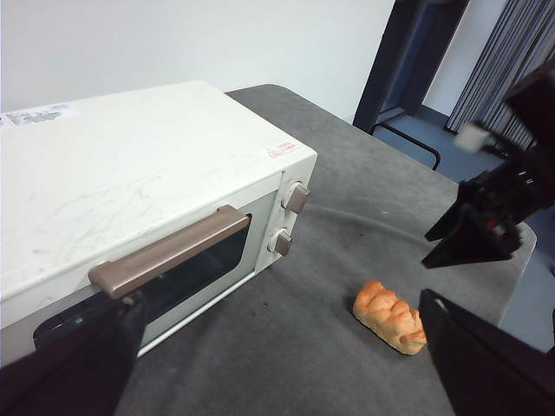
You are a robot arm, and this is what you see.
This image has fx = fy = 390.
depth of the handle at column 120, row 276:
0.274 meters
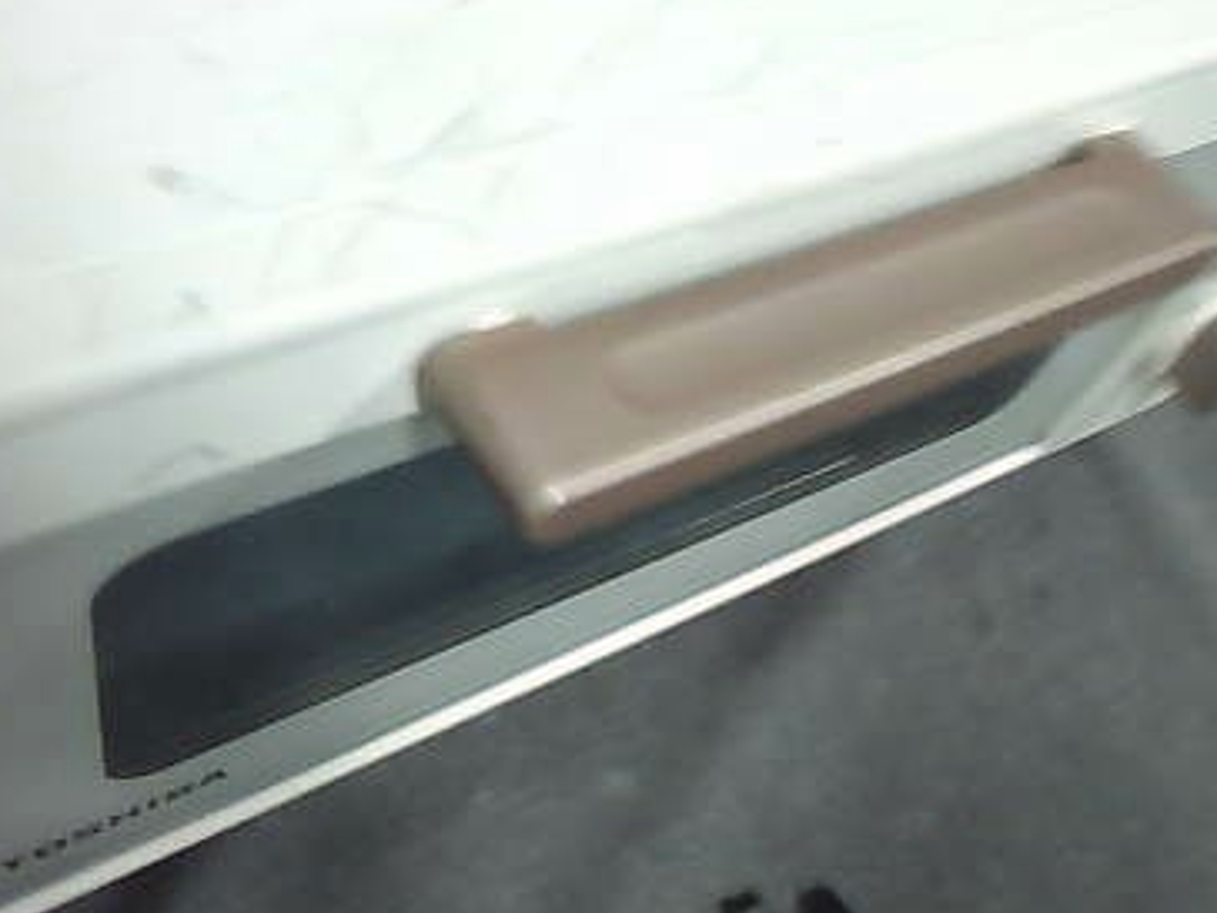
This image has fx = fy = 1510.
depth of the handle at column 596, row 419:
0.191 meters
